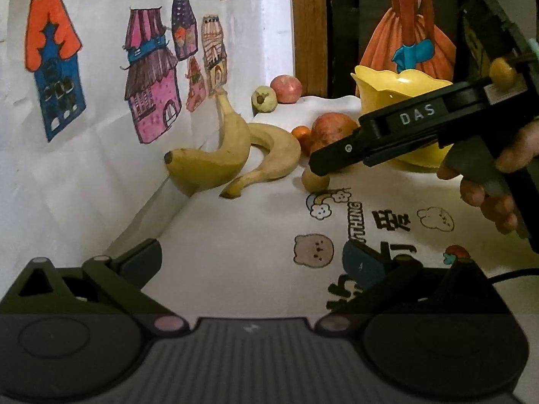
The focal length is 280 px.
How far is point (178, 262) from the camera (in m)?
0.20
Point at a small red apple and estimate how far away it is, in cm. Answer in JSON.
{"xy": [288, 88], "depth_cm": 55.8}
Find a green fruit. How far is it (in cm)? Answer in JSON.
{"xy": [264, 97], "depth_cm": 51.2}
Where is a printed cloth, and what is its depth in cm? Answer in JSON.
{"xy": [250, 236], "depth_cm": 23.0}
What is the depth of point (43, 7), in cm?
9.8
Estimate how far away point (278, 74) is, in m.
0.63
